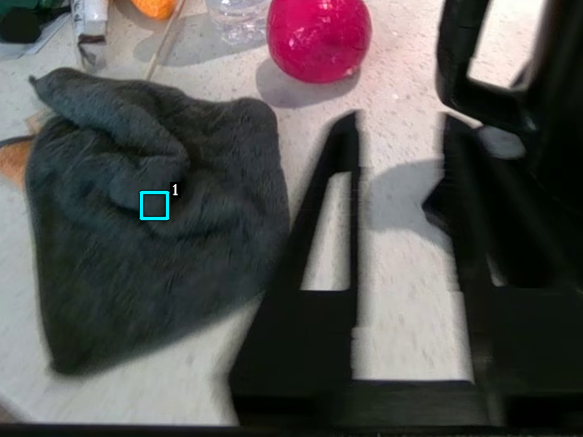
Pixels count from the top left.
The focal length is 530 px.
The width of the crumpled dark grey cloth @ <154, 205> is 170 millimetres.
